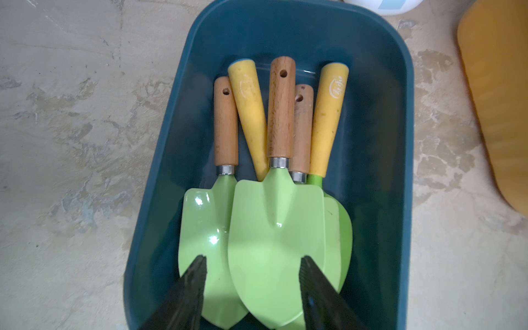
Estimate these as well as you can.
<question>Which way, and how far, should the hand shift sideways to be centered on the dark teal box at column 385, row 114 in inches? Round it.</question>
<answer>right 4 inches</answer>
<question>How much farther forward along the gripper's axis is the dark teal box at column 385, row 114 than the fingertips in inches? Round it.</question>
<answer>3 inches</answer>
